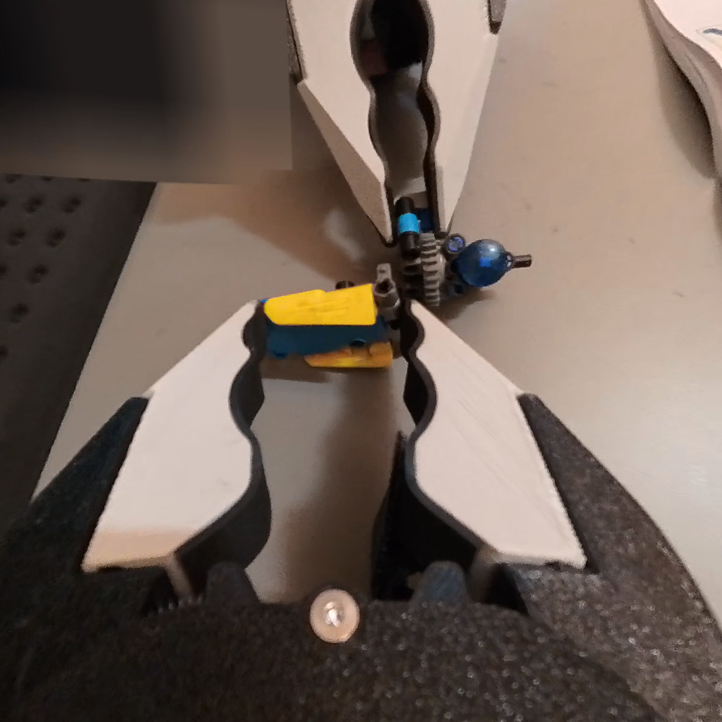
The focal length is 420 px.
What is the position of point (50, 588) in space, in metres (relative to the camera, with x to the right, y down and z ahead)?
(-0.043, 0.031, 0.057)

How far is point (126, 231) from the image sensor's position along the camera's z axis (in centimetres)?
21.4

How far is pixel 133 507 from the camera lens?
2.65 inches

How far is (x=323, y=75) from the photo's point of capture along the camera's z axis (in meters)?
0.140

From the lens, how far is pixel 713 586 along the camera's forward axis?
13.2cm

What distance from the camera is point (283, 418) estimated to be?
169 millimetres

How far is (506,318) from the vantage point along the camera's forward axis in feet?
0.568

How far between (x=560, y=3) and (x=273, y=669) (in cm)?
33.3

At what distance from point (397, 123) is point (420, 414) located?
7.26 inches

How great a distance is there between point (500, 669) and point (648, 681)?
1.9 cm

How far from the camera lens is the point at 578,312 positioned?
0.558 ft

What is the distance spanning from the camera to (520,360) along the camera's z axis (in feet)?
0.544

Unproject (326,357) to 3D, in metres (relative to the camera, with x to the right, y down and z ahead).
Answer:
(-0.014, -0.002, 0.162)

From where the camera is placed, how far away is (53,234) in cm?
20.2

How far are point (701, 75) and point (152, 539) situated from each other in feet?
0.900

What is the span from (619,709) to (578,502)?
0.030 meters

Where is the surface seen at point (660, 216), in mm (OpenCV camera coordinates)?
(124, -61, 181)
